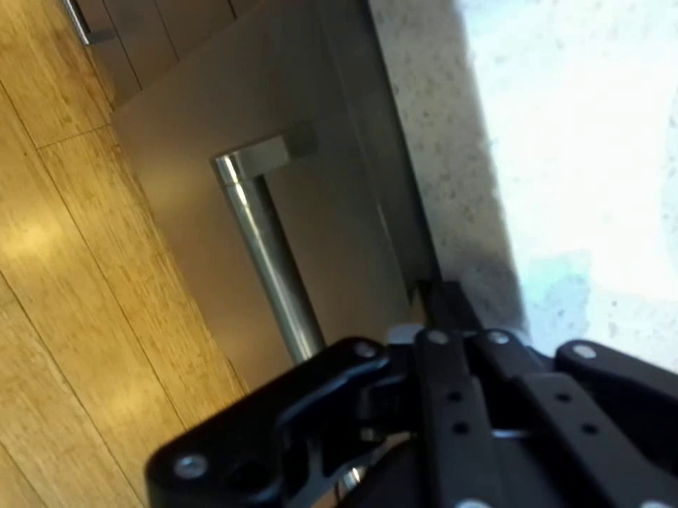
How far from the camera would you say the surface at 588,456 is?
7.8 centimeters.
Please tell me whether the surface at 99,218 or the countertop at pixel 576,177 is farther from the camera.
The surface at 99,218.
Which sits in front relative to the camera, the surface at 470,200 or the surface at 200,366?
The surface at 470,200.
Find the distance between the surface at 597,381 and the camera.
11.1 centimeters.
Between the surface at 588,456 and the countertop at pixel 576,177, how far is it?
8.9 centimeters.
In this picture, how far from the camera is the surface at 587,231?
15.2 centimeters.
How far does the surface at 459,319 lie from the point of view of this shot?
13.9 centimeters.
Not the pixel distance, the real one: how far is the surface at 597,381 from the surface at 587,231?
5.6 centimeters.
